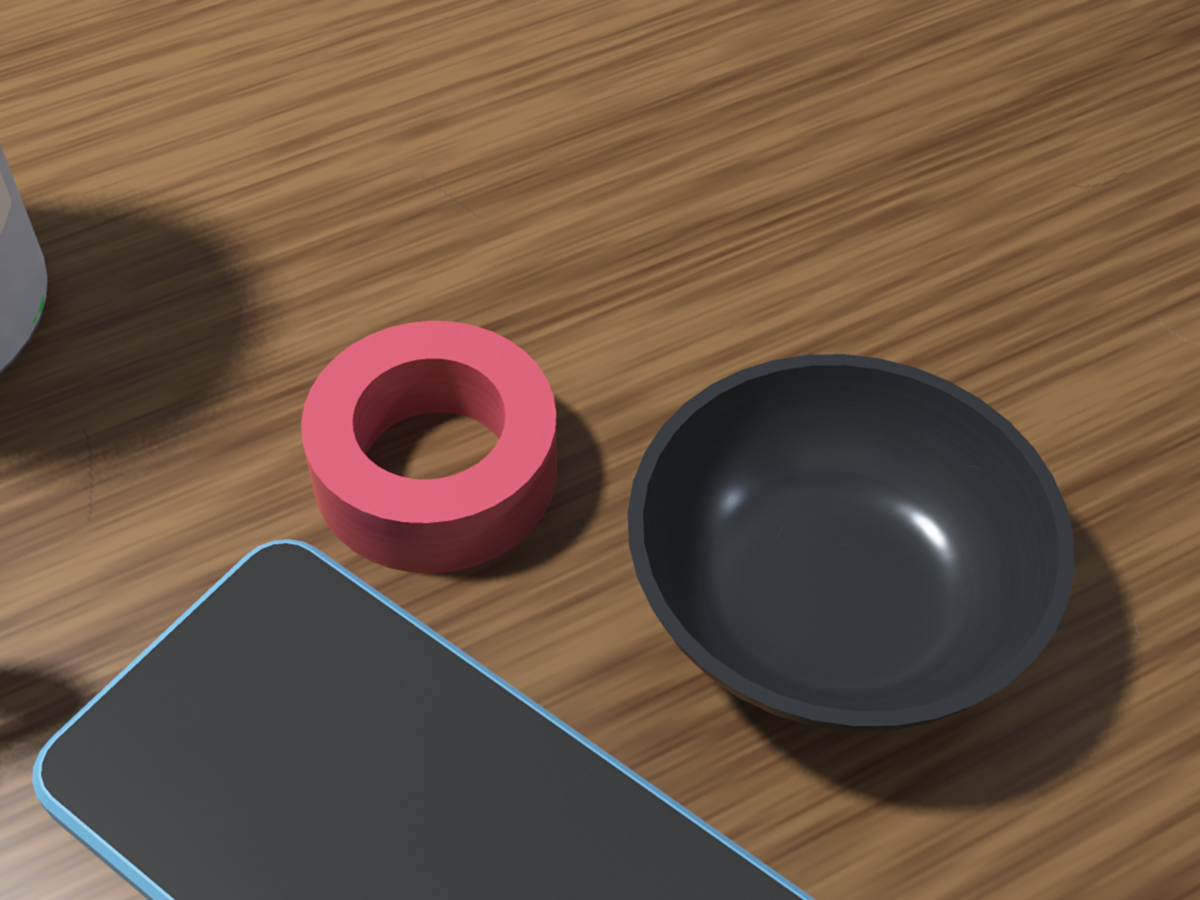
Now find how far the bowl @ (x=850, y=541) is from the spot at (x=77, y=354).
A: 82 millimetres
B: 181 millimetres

B

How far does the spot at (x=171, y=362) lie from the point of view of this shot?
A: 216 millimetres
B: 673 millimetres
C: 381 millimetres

C

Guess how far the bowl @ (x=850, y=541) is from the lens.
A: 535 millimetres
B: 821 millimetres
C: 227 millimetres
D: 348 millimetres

D

